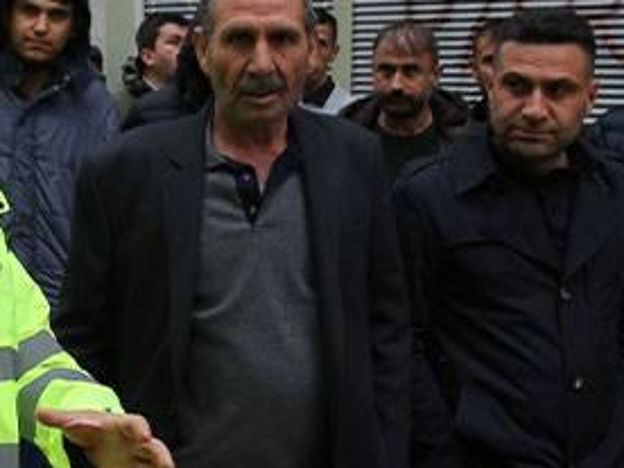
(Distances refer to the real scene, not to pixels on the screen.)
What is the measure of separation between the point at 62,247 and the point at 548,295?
1759 mm

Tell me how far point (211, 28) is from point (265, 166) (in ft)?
1.09

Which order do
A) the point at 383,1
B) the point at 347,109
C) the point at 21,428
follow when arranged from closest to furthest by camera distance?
the point at 21,428, the point at 347,109, the point at 383,1

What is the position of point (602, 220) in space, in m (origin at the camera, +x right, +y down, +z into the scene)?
(0.69, -0.03, 3.61)

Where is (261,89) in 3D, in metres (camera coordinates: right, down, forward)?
(-0.11, -0.31, 3.19)

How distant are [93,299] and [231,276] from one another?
0.33m

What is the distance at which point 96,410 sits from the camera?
2484 mm

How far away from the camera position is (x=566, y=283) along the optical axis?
3.54m

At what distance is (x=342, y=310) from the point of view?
323 cm

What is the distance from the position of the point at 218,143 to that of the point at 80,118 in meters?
1.53

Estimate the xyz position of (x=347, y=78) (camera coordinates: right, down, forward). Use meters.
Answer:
(0.17, -0.81, 7.73)

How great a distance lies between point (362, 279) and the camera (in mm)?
3303

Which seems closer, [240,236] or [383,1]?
[240,236]

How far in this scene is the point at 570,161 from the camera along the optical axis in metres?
3.69

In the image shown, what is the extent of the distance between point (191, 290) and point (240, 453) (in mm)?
377

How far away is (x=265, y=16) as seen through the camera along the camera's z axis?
10.4 feet

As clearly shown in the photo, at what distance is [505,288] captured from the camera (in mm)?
3547

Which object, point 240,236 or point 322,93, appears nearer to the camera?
point 240,236

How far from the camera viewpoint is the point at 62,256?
15.3 feet

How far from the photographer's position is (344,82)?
7.74 metres

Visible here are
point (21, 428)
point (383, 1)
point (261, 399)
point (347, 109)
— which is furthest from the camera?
point (383, 1)

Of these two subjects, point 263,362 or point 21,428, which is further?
point 263,362

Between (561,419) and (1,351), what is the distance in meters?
1.51
